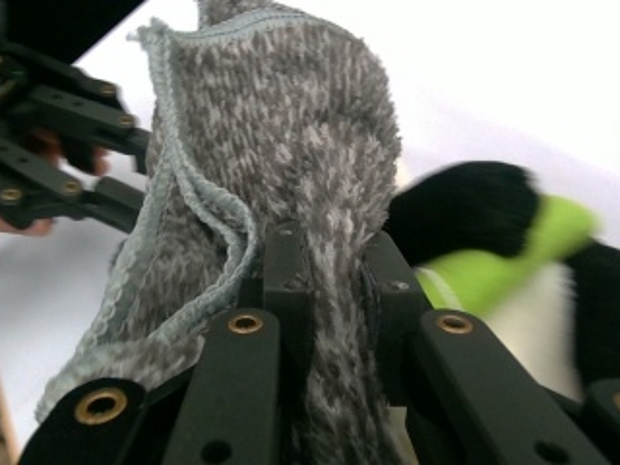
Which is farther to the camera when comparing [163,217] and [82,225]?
[82,225]

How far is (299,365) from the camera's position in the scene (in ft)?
0.260

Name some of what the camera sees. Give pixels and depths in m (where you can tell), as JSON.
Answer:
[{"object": "black ear", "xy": [464, 206]}, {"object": "green leaf", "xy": [502, 264]}, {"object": "cloth", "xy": [287, 126], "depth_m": 0.135}]

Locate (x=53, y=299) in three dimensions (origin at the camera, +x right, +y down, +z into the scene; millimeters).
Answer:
(-185, 48, 294)

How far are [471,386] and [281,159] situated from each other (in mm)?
86

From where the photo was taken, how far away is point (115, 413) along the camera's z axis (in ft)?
0.180

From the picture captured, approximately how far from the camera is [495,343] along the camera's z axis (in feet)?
0.224

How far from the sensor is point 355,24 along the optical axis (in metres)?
0.310

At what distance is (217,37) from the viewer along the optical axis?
0.526 ft

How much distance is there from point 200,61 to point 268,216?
3.07 inches

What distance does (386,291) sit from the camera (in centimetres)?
7.8

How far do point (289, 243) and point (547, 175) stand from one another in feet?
0.598

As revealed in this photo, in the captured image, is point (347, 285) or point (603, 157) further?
point (603, 157)

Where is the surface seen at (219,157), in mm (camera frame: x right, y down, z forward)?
(-29, -24, 135)

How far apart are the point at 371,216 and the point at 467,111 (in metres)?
0.178

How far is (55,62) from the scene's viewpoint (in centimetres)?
19.4

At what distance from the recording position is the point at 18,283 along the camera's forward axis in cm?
31.1
